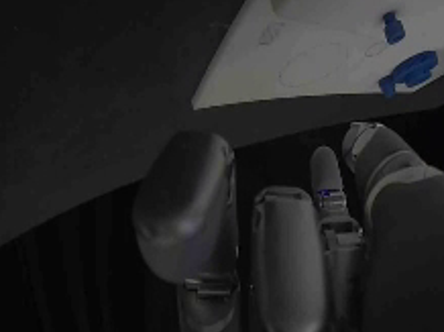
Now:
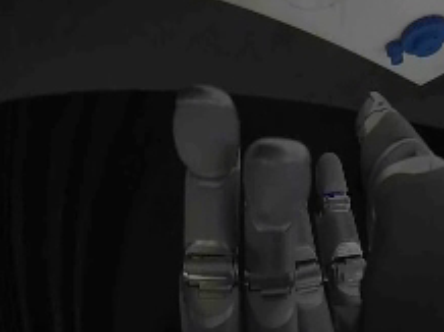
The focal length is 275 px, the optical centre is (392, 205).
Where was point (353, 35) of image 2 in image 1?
[347, 85]
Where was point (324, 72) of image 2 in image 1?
[322, 109]
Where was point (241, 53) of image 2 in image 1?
[246, 123]
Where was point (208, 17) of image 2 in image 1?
[214, 113]
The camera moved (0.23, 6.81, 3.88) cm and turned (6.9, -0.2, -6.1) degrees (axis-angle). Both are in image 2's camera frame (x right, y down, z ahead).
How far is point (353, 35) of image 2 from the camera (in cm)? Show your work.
In image 1: (347, 85)
Lens distortion: too large to triangulate
Depth by eye ≈ 27.3 cm
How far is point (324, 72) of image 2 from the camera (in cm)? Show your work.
In image 1: (322, 109)
Lens distortion: too large to triangulate
Depth by eye ≈ 33.7 cm
